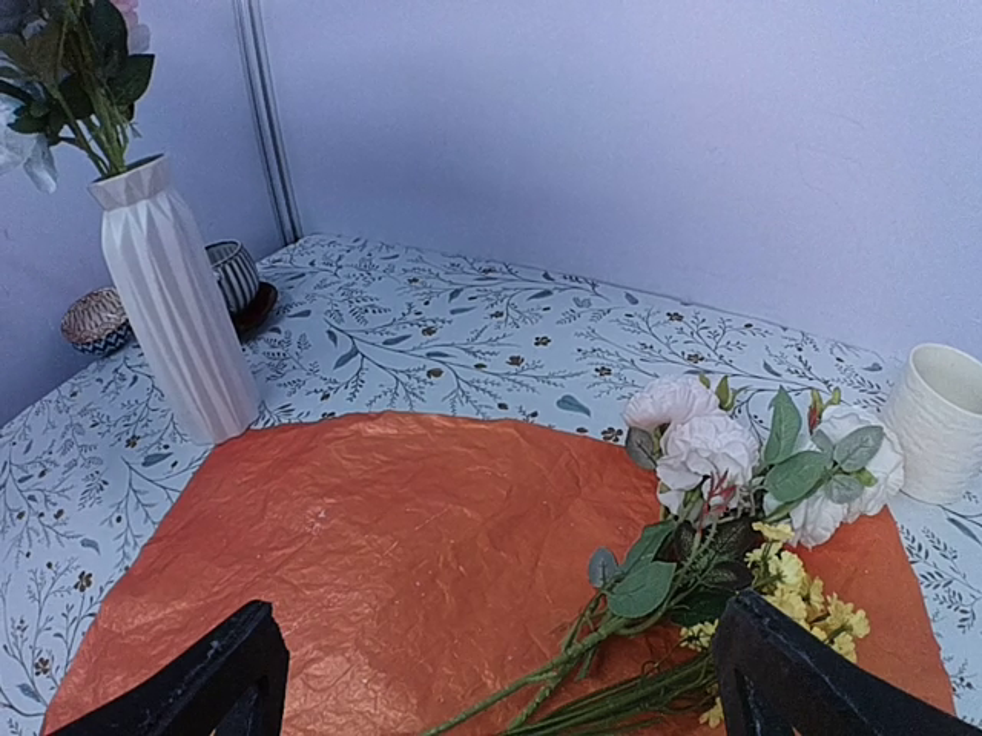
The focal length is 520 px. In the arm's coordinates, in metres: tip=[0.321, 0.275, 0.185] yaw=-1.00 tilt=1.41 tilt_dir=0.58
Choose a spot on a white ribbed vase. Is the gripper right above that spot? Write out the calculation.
White ribbed vase: pixel (932, 410)
Spot straight below the gripper: below the image
Error right in the image ≈ 0.288 m
Error up in the image ≈ 0.150 m
Image right, in the arm's axes = (cos(yaw), sin(yaw)) = (cos(-1.00), sin(-1.00)) = (0.540, -0.841)
Image up, in the arm's axes = (-sin(yaw), cos(yaw)) = (0.841, 0.540)
Move = error right · image right + error up · image up = 0.288 · (0.540, -0.841) + 0.150 · (0.841, 0.540) = (0.282, -0.161) m
Goal = tip + move = (0.321, 0.275) + (0.282, -0.161) = (0.603, 0.114) m
Length of the move = √(0.282² + (-0.161)²) = 0.325 m
Lined up (within 0.02 m)? 0.325 ≥ 0.02, so no
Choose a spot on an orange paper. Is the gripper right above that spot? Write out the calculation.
Orange paper: pixel (418, 548)
Spot straight below the gripper: below the image
Error right in the image ≈ -0.059 m
Error up in the image ≈ 0.136 m
Image right, in the arm's axes = (cos(yaw), sin(yaw)) = (cos(-1.00), sin(-1.00)) = (0.540, -0.841)
Image up, in the arm's axes = (-sin(yaw), cos(yaw)) = (0.841, 0.540)
Move = error right · image right + error up · image up = -0.059 · (0.540, -0.841) + 0.136 · (0.841, 0.540) = (0.083, 0.123) m
Goal = tip + move = (0.321, 0.275) + (0.083, 0.123) = (0.404, 0.398) m
Length of the move = √(0.083² + 0.123²) = 0.148 m
Lined up (within 0.02 m)? 0.148 ≥ 0.02, so no
